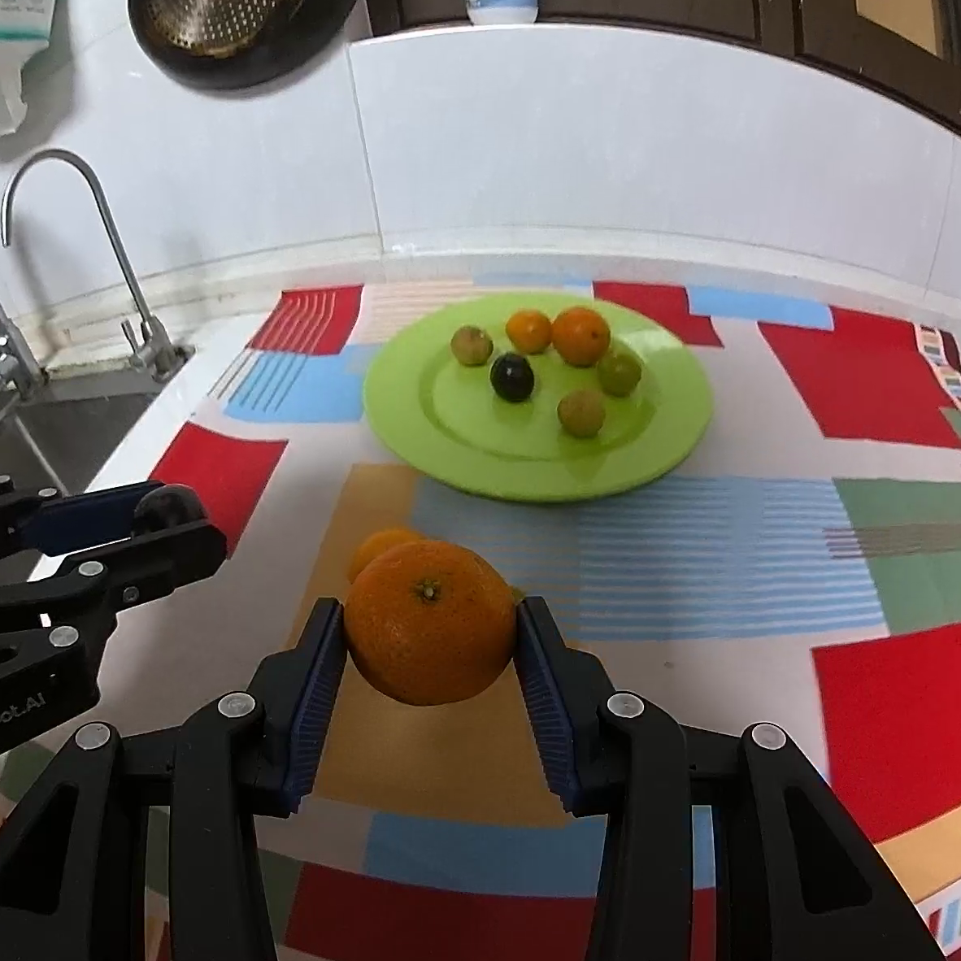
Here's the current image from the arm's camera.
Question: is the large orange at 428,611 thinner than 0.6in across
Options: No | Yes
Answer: No

